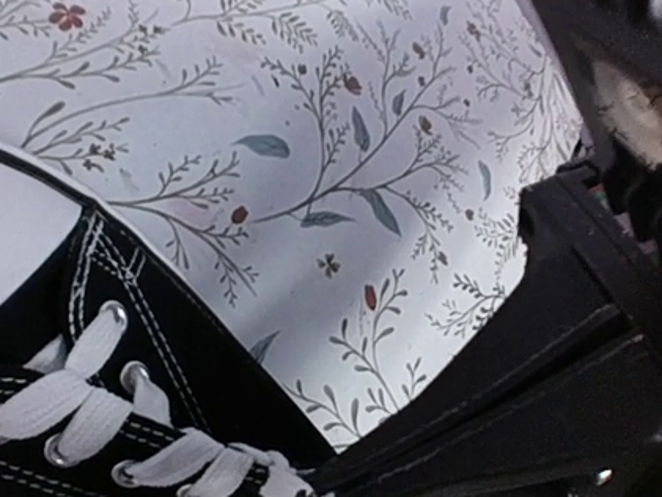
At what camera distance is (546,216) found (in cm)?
12.0

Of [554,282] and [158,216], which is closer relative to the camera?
[554,282]

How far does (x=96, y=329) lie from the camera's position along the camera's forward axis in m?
0.117

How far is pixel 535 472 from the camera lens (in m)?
0.091

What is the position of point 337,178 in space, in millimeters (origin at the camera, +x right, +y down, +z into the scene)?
(3, -31, 238)

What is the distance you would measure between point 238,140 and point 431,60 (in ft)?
0.571

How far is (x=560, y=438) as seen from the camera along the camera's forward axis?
8.9cm

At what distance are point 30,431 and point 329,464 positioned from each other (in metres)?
0.066

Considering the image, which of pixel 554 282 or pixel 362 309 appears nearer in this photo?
pixel 554 282

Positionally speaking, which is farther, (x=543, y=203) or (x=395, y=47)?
(x=395, y=47)

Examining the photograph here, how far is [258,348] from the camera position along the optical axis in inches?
7.42

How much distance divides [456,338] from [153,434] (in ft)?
0.610

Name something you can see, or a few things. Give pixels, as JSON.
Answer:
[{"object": "laces", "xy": [91, 414]}]

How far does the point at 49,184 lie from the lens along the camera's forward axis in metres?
0.122

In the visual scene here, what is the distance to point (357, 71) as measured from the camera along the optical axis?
0.270m

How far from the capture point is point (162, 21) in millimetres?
195

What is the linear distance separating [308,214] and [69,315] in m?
0.122

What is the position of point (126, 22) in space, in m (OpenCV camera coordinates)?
(-0.077, -0.087, 0.183)
